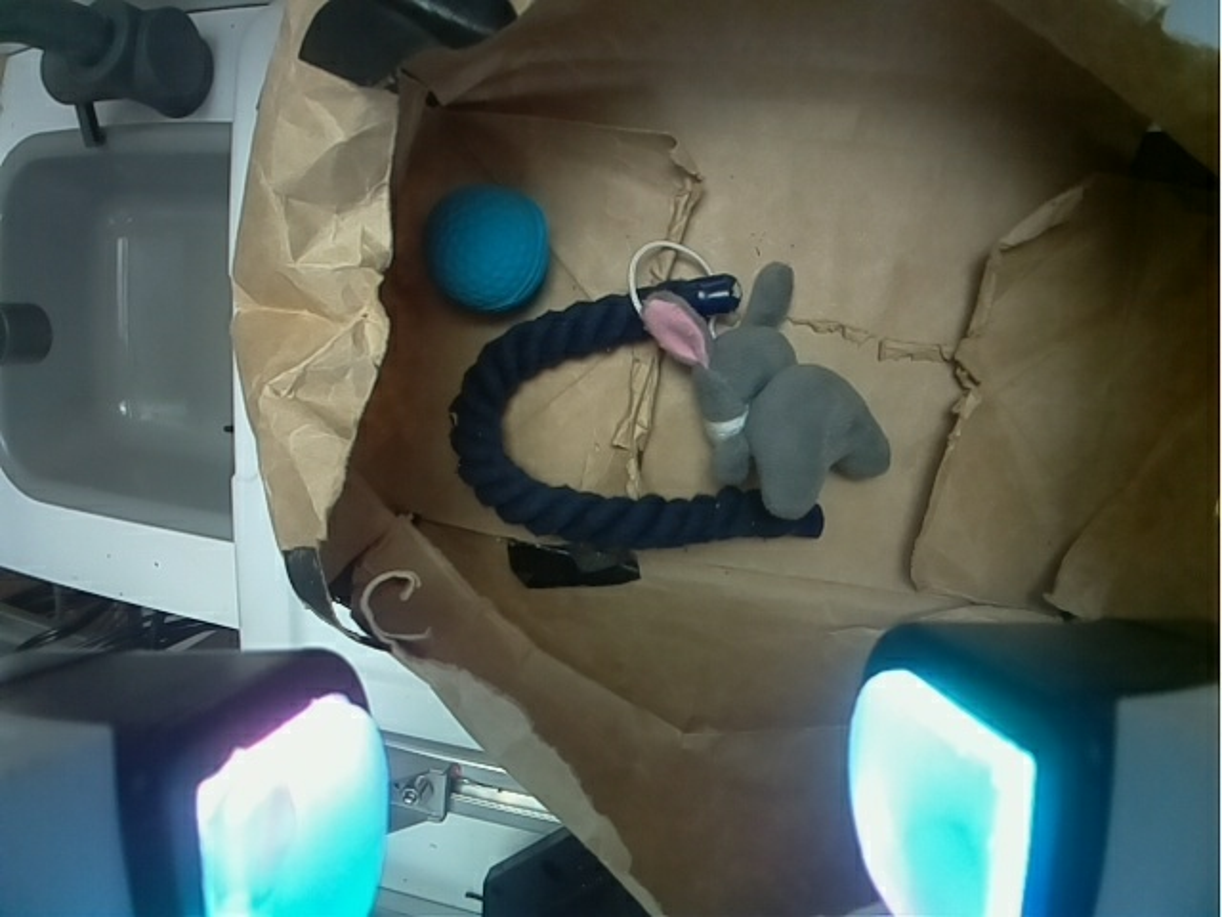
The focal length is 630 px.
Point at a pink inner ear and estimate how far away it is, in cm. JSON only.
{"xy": [676, 325], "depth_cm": 19.1}
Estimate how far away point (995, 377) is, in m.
0.204
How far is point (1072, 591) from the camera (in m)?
0.198
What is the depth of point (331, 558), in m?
0.123
